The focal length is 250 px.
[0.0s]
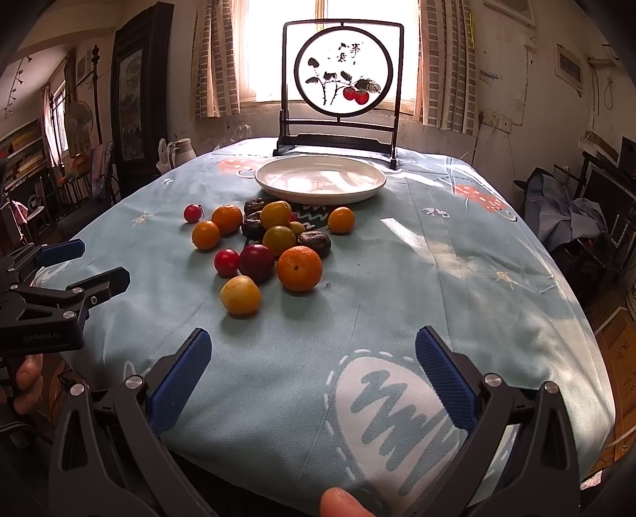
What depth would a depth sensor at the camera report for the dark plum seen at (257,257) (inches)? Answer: 9.6in
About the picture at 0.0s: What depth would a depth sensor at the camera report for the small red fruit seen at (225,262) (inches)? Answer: 10.0in
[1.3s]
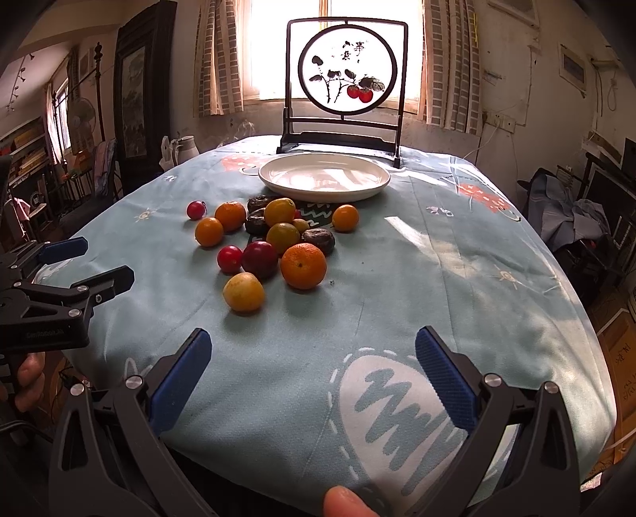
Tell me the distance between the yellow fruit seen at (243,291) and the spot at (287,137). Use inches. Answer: 25.2in
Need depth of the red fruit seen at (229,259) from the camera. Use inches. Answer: 10.0in
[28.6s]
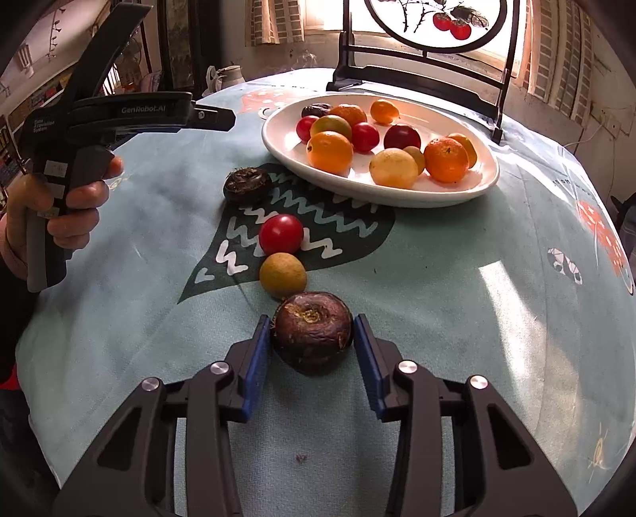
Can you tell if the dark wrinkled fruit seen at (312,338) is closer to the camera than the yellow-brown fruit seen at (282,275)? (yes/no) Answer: yes
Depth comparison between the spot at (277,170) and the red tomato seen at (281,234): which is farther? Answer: the spot at (277,170)
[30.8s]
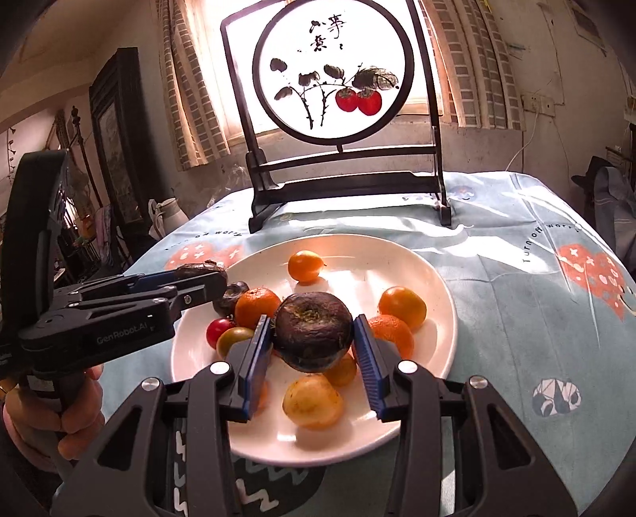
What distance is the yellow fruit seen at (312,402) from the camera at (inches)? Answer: 5.0in
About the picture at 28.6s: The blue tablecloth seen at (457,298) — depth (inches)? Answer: 5.3in
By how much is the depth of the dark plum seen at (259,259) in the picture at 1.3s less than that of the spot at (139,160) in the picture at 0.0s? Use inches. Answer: 43.9in
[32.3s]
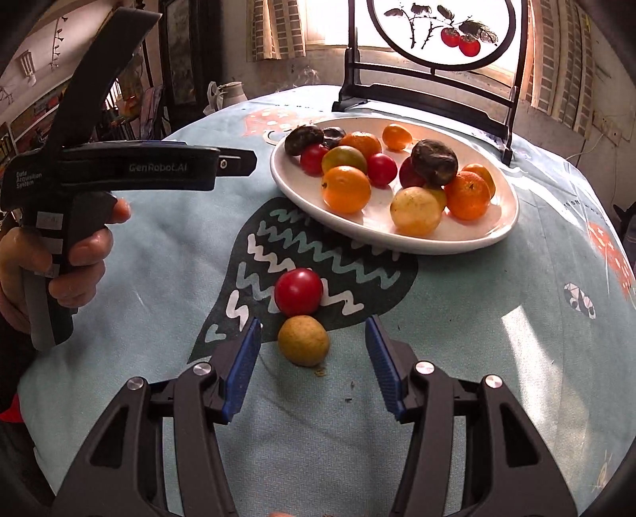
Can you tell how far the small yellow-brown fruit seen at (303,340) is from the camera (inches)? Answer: 4.5in
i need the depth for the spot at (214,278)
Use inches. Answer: 6.7in
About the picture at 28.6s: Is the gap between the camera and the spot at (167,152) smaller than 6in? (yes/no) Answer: no
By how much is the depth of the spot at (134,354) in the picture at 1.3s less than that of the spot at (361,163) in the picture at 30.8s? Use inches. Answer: 32.1in
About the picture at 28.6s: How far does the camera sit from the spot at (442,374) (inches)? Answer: 4.2in
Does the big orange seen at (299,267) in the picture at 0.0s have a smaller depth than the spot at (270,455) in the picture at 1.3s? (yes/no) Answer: no
